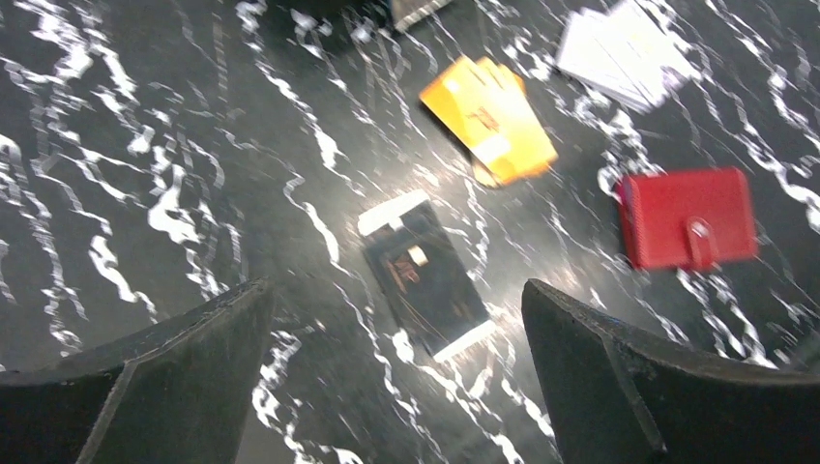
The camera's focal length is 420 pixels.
how long is the thing, the black VIP credit card at (414, 261)
(A) 11.1 centimeters
(B) 7.6 centimeters
(C) 5.1 centimeters
(D) 3.5 centimeters
A
Exceeds 20 centimeters in width: the red card holder?
(A) No
(B) Yes
A
In the actual world, the red card holder at (688, 217) is how far from the black VIP credit card at (414, 261)?
(A) 41.1 centimeters
(B) 22.5 centimeters
B
Looking at the picture, what's the actual width of the black VIP credit card at (414, 261)?
(A) 12.5 centimeters
(B) 6.3 centimeters
B
What's the distance to the black VIP credit card at (414, 261) from the camera position?
(A) 31.8 centimeters
(B) 54.2 centimeters
(C) 92.4 centimeters
(D) 18.6 centimeters
A
